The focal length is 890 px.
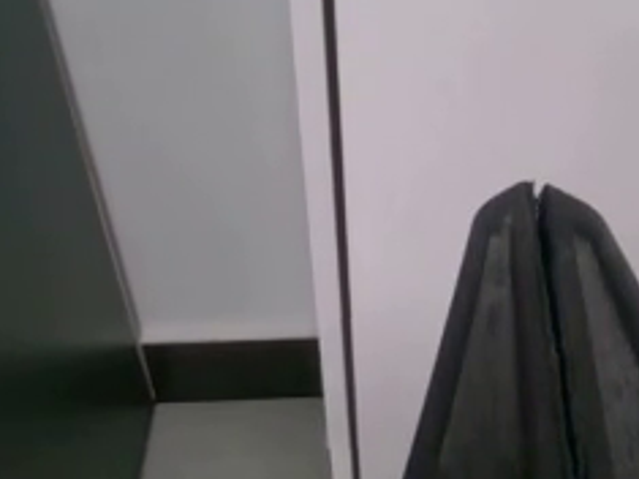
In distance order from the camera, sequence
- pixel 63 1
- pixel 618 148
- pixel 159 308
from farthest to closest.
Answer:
1. pixel 159 308
2. pixel 63 1
3. pixel 618 148

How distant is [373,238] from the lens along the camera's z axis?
31.1cm

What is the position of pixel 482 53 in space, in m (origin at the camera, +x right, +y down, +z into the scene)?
(0.049, -0.056, 0.264)

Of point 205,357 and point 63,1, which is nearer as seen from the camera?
point 63,1

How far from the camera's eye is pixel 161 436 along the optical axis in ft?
2.38

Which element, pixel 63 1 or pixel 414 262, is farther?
pixel 63 1

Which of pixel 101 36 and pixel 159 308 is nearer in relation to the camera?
pixel 101 36

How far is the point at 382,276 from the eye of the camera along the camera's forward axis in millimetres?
323

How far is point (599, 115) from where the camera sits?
27.8cm

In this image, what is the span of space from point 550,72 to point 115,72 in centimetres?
35.7

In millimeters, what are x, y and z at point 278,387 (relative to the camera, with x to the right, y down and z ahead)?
(-31, 122, 740)

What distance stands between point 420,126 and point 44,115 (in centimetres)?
31.2

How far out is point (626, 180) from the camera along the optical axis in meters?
0.29

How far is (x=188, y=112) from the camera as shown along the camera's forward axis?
0.58m

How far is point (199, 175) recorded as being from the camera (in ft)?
2.01

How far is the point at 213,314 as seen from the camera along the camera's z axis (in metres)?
0.70

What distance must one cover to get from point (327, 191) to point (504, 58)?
0.07 meters

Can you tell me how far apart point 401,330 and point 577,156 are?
99mm

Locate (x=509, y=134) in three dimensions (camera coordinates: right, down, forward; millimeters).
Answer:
(62, -34, 283)

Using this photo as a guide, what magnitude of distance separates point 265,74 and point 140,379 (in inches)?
10.77

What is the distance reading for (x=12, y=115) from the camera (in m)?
0.48

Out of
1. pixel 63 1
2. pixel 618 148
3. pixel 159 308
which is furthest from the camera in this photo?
pixel 159 308

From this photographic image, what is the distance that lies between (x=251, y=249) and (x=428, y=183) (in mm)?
369
